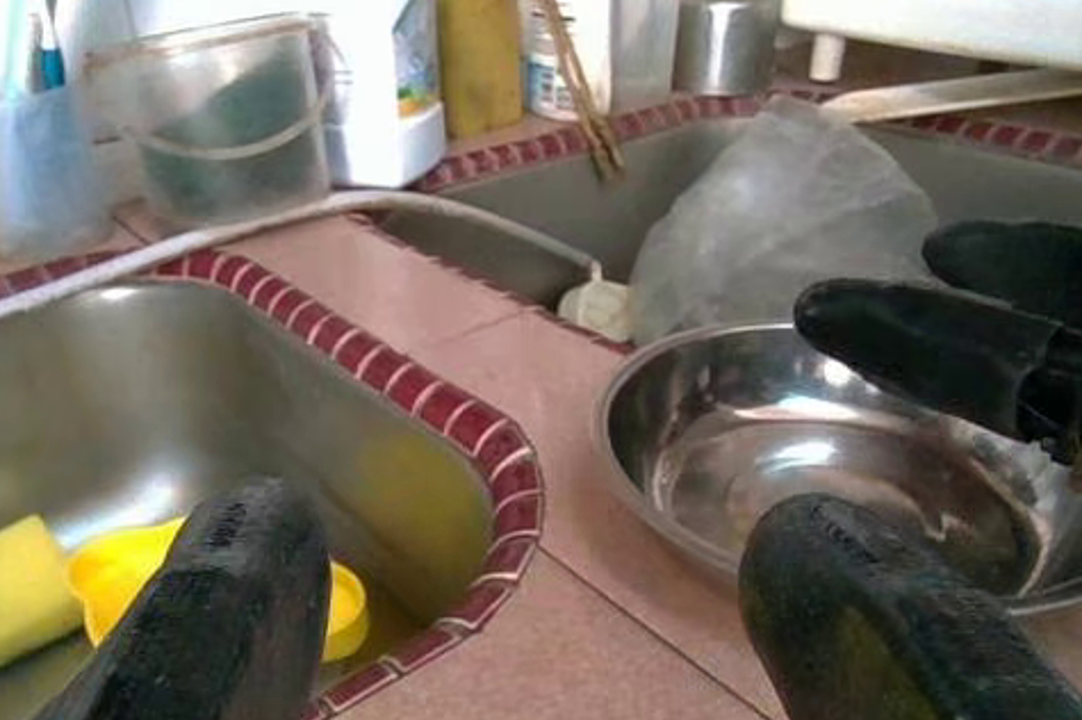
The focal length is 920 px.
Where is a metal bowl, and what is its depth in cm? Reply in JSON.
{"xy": [730, 420], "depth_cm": 30.0}
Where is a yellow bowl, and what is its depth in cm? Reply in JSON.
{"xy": [108, 573], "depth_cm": 41.3}
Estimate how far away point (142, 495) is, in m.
0.506
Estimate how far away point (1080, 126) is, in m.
0.586
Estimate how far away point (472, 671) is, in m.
0.225
